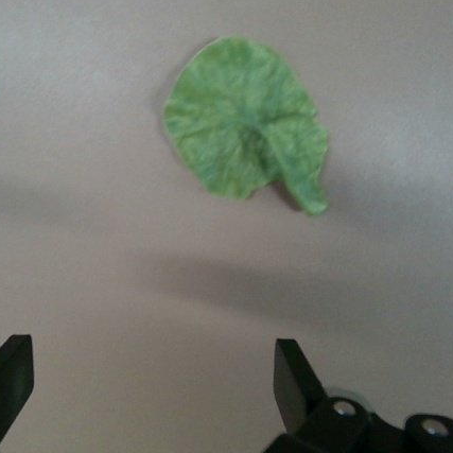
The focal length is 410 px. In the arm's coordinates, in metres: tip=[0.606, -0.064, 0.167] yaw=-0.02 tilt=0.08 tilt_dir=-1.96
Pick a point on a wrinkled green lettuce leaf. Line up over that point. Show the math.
Wrinkled green lettuce leaf: pixel (242, 126)
Where the gripper would land: (174, 244)
Offset right in the picture ≈ 0.054 m
Offset up in the picture ≈ 0.093 m
Picture right, in the arm's axes = (cos(yaw), sin(yaw)) = (cos(-0.02), sin(-0.02)) = (1.000, -0.020)
Picture up, in the arm's axes = (-sin(yaw), cos(yaw)) = (0.020, 1.000)
Move = offset right * picture right + offset up * picture up = 0.054 * (1.000, -0.020) + 0.093 * (0.020, 1.000) = (0.056, 0.092) m
Goal = tip + move = (0.606, -0.064) + (0.056, 0.092) = (0.662, 0.028) m
Length of the move = sqrt(0.056^2 + 0.092^2) = 0.108 m
Lined up before the move (within 0.02 m)? 0.108 >= 0.02, so no
